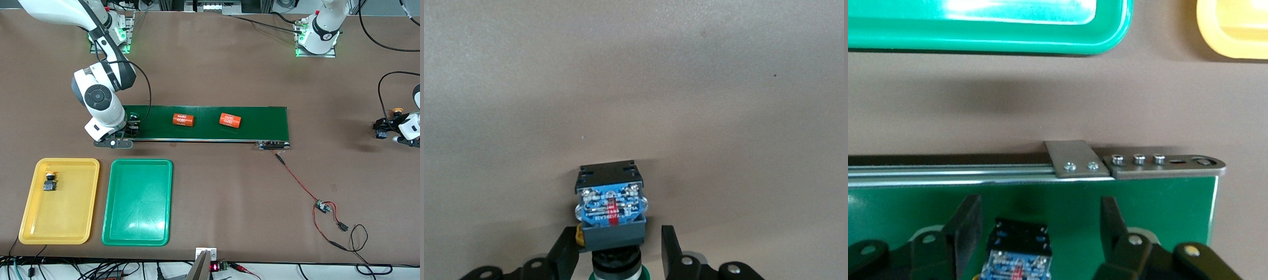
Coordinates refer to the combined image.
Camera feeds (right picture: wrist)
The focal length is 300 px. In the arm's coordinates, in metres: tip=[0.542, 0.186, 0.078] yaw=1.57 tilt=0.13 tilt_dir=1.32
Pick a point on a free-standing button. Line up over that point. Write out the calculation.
Free-standing button: pixel (1016, 255)
Spot straight below the gripper: (1040, 197)
Error right in the image ≈ -0.015 m
Error up in the image ≈ -0.019 m
Image right, in the arm's axes = (cos(yaw), sin(yaw)) = (cos(1.57), sin(1.57)) = (0.001, 1.000)
Image up, in the arm's axes = (-sin(yaw), cos(yaw)) = (-1.000, 0.001)
Move = error right × image right + error up × image up = -0.015 × (0.001, 1.000) + (-0.019) × (-1.000, 0.001) = (0.019, -0.015) m
Goal = tip + move = (0.542, 0.186) + (0.019, -0.015) = (0.561, 0.171) m
Length of the move = √(0.019² + (-0.015)²) = 0.024 m
Lined up already (within 0.02 m)? 0.024 ≥ 0.02, so no
